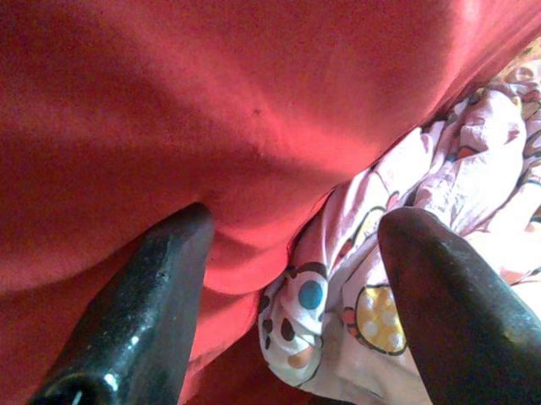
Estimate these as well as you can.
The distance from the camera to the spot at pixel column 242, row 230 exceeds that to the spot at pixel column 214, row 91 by 5.6 centimetres.
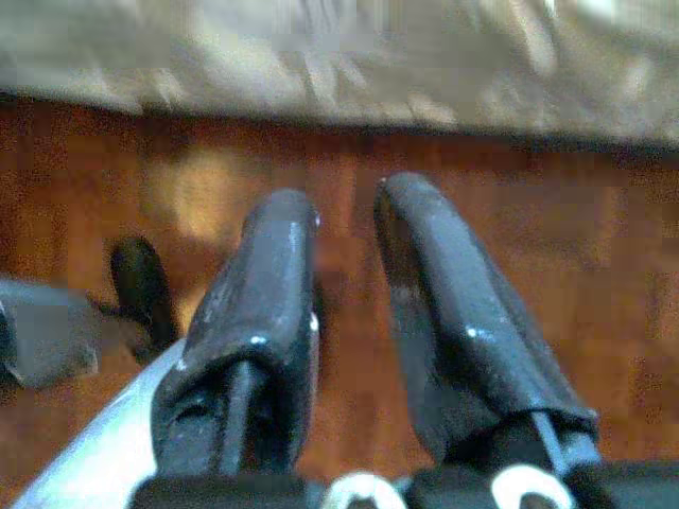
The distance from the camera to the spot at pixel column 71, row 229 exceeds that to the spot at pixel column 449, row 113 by 22.7 centimetres.
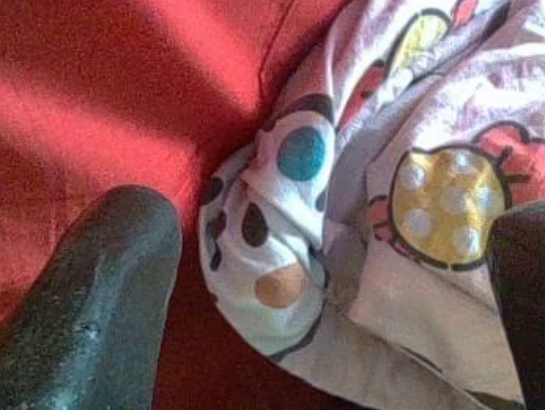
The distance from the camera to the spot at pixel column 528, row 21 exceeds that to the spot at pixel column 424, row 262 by 6.2 centimetres.
